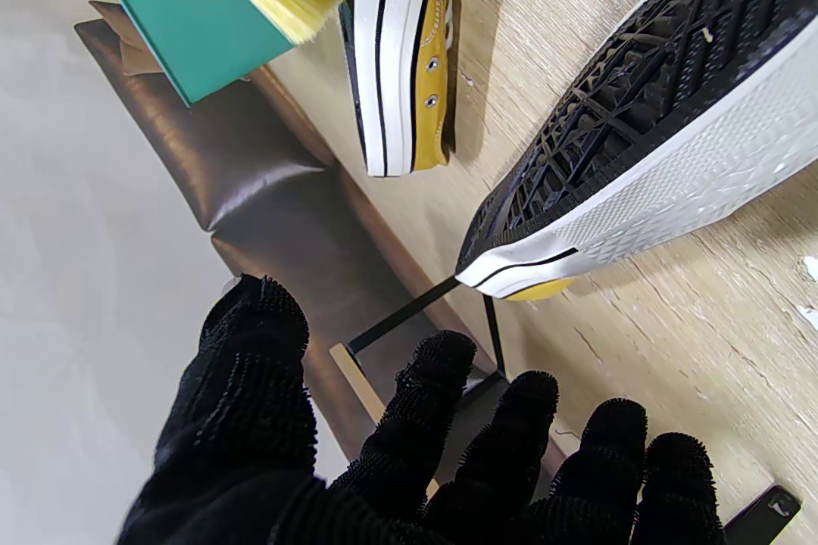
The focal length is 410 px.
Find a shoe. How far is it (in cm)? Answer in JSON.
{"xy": [395, 29], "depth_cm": 21.1}
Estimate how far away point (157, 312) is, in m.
0.534
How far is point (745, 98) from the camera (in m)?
0.079
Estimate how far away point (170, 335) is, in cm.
52.7
